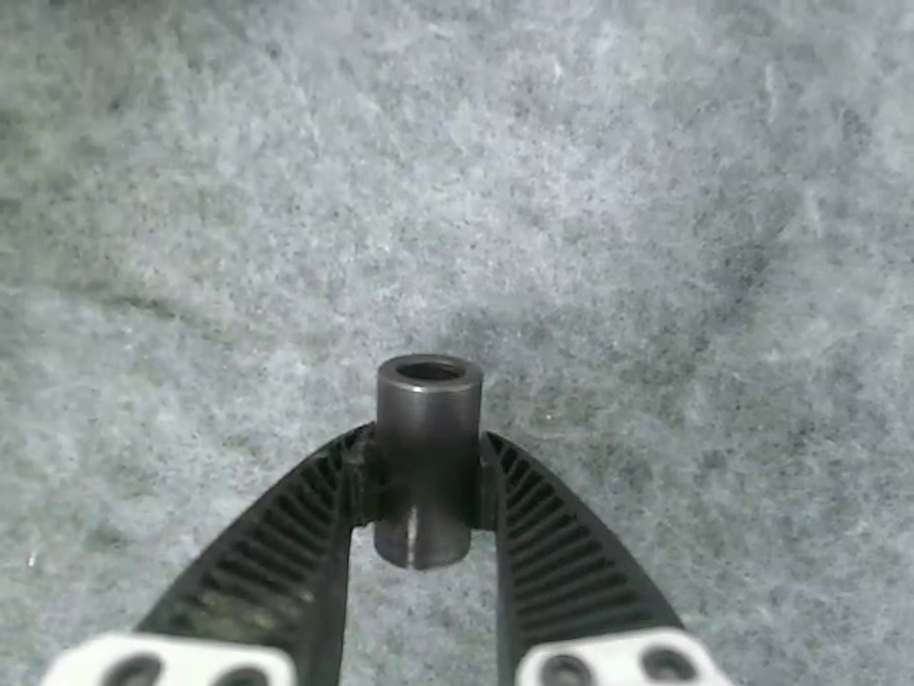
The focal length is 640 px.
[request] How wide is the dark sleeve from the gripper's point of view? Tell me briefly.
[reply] Just about 1.8 cm.
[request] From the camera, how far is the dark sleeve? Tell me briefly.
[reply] Around 11.6 cm.
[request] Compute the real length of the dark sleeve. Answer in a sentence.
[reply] That's around 4.0 cm.
